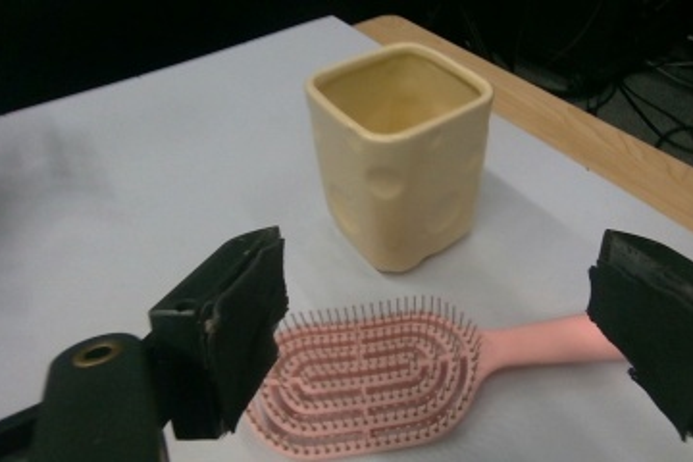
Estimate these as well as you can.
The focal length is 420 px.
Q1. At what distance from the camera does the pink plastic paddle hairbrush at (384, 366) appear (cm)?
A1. Close to 21.7 cm.

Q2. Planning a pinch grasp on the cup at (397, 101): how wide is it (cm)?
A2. About 9.5 cm.

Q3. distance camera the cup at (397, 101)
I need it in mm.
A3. I'd say 266 mm.

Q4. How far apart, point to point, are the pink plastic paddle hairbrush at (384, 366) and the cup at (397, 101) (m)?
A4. ~0.161 m

